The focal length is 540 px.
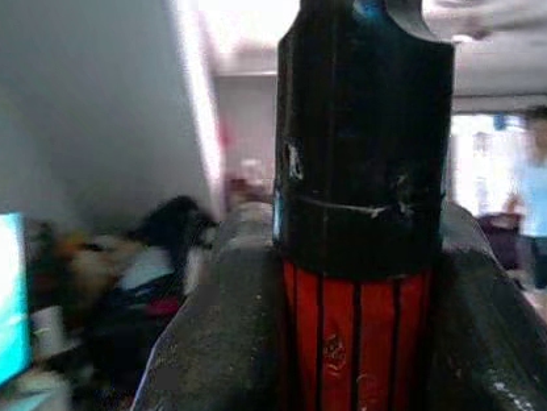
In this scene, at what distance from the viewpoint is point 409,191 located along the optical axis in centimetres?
6.5

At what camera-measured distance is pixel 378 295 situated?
66mm

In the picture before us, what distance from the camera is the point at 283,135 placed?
0.068 m

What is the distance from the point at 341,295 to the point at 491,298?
1.8 cm

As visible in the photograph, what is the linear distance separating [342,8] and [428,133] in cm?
1.8

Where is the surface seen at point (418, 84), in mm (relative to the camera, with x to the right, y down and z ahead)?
(17, -14, 62)

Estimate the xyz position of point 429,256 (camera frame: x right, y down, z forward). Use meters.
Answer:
(0.020, 0.006, 0.067)

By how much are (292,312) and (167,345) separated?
17mm

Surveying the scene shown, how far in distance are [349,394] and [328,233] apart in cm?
2.3

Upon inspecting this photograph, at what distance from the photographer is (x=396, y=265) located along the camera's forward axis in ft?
0.216

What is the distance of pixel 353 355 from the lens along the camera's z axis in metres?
0.069

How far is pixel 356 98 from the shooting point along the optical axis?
61 millimetres

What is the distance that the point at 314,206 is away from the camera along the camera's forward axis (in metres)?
0.066

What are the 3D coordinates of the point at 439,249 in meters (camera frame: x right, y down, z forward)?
(0.022, 0.006, 0.069)

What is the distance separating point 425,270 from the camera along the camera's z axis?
2.65 inches

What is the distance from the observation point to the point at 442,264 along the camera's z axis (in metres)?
0.069
